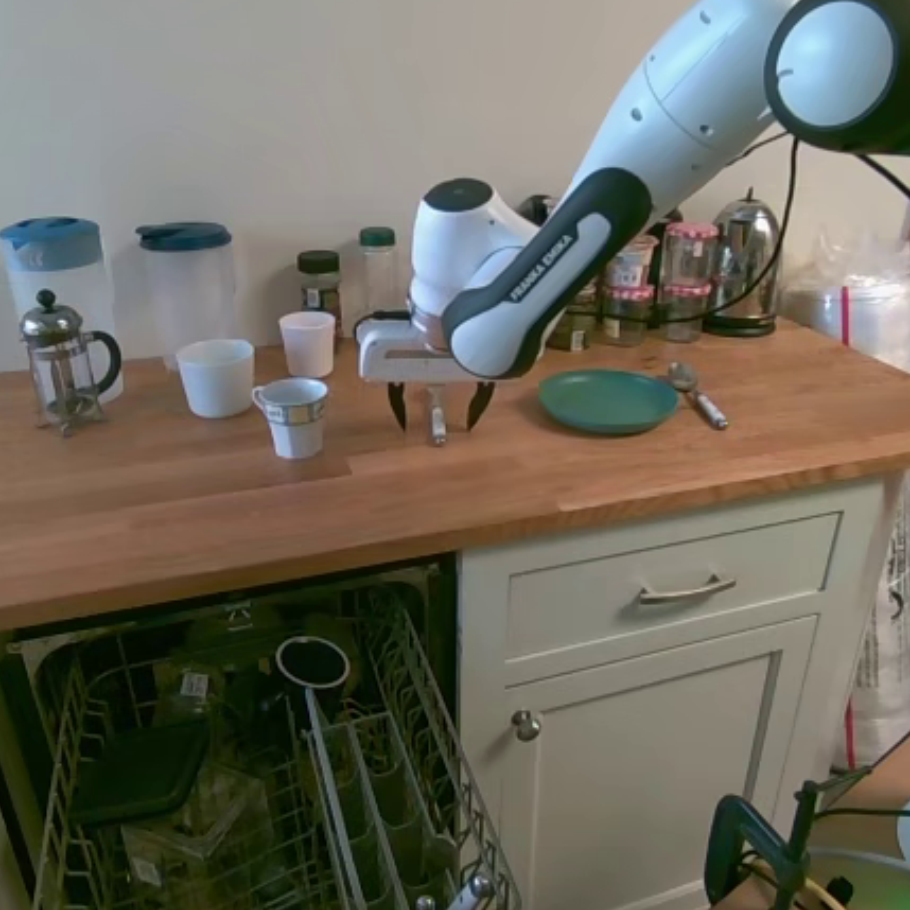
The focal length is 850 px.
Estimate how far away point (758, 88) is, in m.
0.60
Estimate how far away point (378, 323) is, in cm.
96.0
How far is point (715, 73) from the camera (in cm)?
60.8
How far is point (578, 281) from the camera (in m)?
0.72
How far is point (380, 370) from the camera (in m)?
0.99
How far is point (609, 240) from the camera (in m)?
0.69
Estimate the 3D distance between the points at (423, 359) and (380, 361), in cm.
4.9
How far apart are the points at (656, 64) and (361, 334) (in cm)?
44.6
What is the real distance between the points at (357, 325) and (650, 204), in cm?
39.2
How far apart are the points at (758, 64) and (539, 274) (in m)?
0.23
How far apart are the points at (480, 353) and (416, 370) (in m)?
0.21
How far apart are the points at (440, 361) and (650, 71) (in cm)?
42.0
